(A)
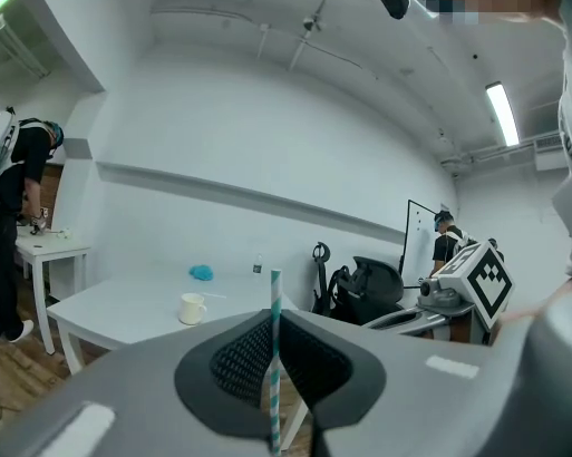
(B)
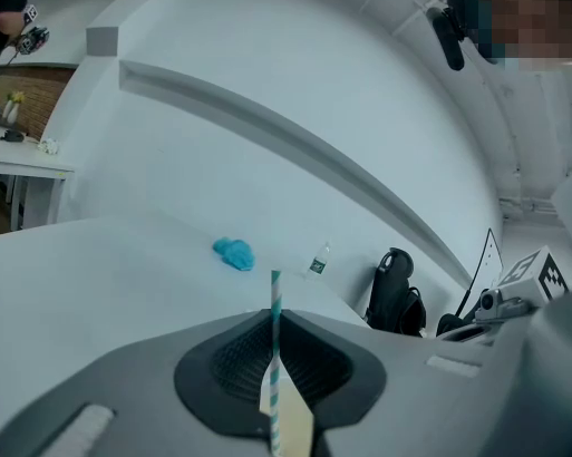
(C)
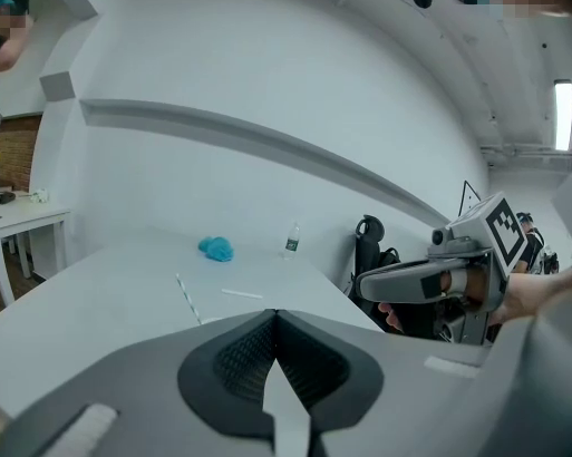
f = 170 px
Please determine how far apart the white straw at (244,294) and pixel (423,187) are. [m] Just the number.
1.90
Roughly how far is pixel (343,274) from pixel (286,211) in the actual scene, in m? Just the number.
0.83
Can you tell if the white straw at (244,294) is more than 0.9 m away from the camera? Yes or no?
no
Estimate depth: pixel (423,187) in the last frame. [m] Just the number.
1.44
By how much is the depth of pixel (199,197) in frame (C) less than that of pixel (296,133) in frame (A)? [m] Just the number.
0.56
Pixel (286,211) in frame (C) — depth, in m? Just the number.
1.21
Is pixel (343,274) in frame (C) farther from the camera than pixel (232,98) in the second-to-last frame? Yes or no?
yes
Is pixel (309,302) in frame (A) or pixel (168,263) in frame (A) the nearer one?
pixel (168,263) in frame (A)
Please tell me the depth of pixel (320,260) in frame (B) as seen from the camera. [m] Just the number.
0.82
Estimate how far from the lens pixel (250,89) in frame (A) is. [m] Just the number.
1.42
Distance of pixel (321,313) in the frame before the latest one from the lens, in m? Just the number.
0.51
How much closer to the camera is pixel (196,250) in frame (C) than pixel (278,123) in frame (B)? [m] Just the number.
0.18
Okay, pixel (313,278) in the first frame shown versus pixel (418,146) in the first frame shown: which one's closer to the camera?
pixel (313,278) in the first frame shown
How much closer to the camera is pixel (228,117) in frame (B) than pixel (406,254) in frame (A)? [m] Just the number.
0.64
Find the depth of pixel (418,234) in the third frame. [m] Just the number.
1.78
